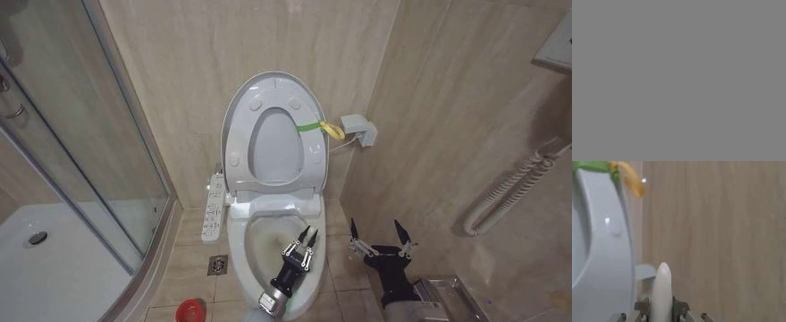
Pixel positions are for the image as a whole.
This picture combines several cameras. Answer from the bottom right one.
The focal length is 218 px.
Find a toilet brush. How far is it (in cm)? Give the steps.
Location: (661, 292)
Opposite edges: (650, 298), (672, 298)
Size in the image = 672 - 650 = 22 px
True size ~ 1.9 cm
Distance = focal length * true size / size in the image = 218 * 1.9 / 22 = 18.8 cm
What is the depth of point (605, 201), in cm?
46.7
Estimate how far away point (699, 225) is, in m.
0.72
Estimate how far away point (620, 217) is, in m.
0.47
